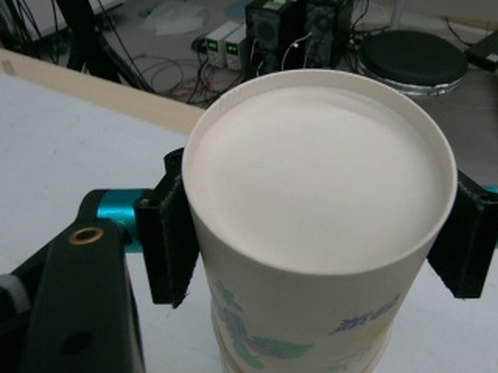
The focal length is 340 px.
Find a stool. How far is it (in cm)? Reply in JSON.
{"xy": [414, 58], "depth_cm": 96.3}
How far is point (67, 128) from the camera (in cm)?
43.2
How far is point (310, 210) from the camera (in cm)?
7.8
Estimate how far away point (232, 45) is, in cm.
162.4
